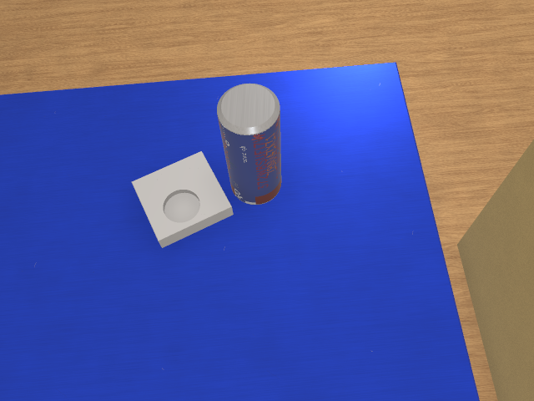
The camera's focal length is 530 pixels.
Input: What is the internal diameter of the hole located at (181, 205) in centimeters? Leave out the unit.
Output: 3.7
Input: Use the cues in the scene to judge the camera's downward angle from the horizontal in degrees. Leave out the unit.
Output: 62
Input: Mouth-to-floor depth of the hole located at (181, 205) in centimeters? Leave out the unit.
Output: 0.7
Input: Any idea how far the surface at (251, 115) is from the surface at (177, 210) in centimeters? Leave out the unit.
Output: 14.9
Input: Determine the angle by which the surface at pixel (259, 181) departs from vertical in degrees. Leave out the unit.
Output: 0
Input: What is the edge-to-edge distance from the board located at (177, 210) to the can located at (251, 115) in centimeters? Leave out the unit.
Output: 1.0
